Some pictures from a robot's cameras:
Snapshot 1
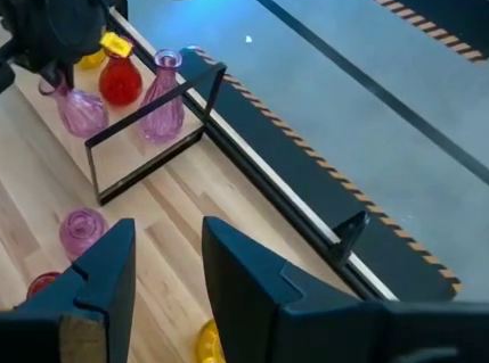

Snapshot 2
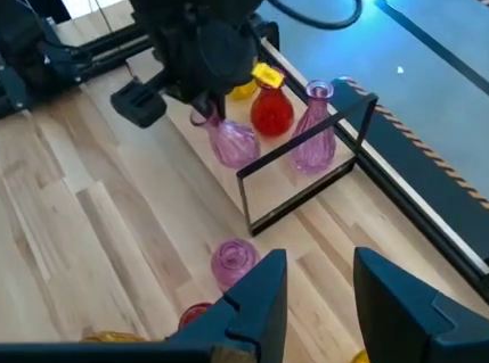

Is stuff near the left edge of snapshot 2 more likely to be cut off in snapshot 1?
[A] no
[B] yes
B
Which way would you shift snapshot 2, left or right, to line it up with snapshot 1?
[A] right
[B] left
B
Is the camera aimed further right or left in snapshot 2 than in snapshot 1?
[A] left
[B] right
A
